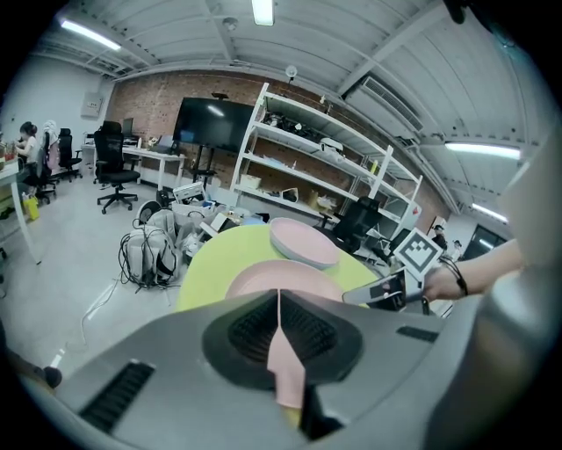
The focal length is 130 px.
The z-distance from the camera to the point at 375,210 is 148.0 cm.
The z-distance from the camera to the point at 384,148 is 202.7 cm.
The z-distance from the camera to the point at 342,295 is 23.8 cm.
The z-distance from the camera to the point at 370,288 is 19.6 cm.
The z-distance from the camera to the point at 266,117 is 146.6 cm.
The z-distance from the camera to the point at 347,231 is 168.2 cm.
